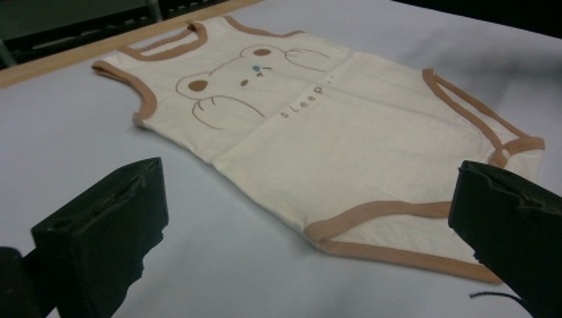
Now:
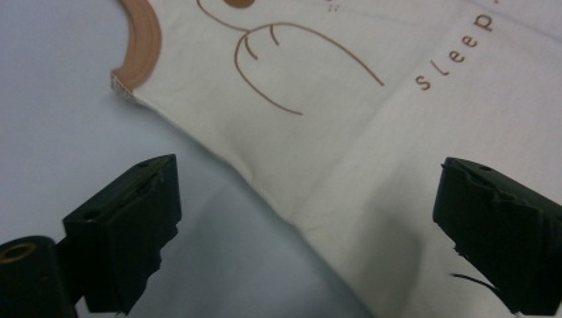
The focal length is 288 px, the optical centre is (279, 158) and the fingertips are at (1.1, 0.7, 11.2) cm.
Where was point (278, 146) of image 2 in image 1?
[209, 140]
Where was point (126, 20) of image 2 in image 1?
[140, 98]
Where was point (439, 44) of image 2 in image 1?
[295, 100]
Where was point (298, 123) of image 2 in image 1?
[220, 132]
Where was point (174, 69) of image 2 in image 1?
[162, 114]
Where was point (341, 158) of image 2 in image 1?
[237, 143]
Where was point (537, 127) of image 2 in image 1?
[337, 128]
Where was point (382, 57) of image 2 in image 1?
[265, 106]
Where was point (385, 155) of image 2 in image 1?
[259, 141]
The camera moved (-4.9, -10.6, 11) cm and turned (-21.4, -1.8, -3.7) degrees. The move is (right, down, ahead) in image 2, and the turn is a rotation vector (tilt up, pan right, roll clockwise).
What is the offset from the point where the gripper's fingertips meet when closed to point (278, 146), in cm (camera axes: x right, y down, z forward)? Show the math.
Same point in image 1: (209, 140)
Lens distortion: small
Corrected for the turn = (209, 140) rotated by (21.4, 1.8, 3.7) degrees = (217, 20)
Disparity in y = 20 - 146 = -126 px
Pixels from centre = 20 - 158 = -138 px
Depth = (focal length * move down - pixels from centre * move ahead) / disparity = (288 * (-10.6) - (-138) * 11) / (-126) = (-3052.8 - (-1518)) / (-126) = -1534.8 / (-126) = 12.2 cm
Right of the camera = (x - centre x) * depth / focal length = (278 - 279) * 12.2 / 288 = 0.0 cm
Down from the camera = (y - centre y) * depth / focal length = (146 - 158) * 12.2 / 288 = -0.5 cm
Offset = (right, down, depth) - fingertips = (0.0, -0.5, 12.2) - (1.1, 0.7, 11.2) = (-1.1, -1.2, 1.0) cm
Between the fingers? maybe
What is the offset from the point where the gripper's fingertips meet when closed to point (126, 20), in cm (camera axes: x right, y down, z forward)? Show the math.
Same point in image 1: (140, 98)
Lens distortion: small
Corrected for the turn = (140, 98) rotated by (21.4, 1.8, 3.7) degrees = (137, -39)
Disparity in y = -39 - 20 = -59 px
Pixels from centre = -39 - 158 = -197 px
Depth = (focal length * move down - pixels from centre * move ahead) / disparity = (288 * (-10.6) - (-197) * 11) / (-59) = (-3052.8 - (-2167)) / (-59) = -885.8 / (-59) = 15.0 cm
Right of the camera = (x - centre x) * depth / focal length = (126 - 279) * 15.0 / 288 = -8.0 cm
Down from the camera = (y - centre y) * depth / focal length = (20 - 158) * 15.0 / 288 = -7.2 cm
Offset = (right, down, depth) - fingertips = (-8.0, -7.2, 15.0) - (1.1, 0.7, 11.2) = (-9.1, -7.9, 3.8) cm
Between the fingers? no
